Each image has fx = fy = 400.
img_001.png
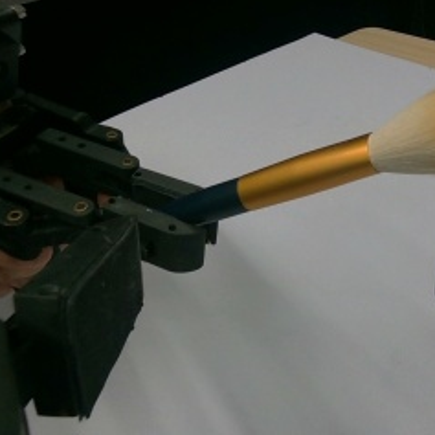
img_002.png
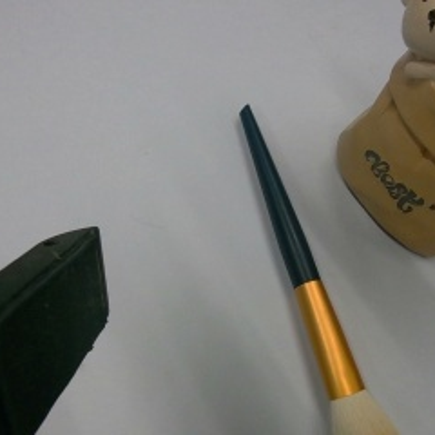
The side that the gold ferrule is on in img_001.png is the right.
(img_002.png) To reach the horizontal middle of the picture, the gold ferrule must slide left.
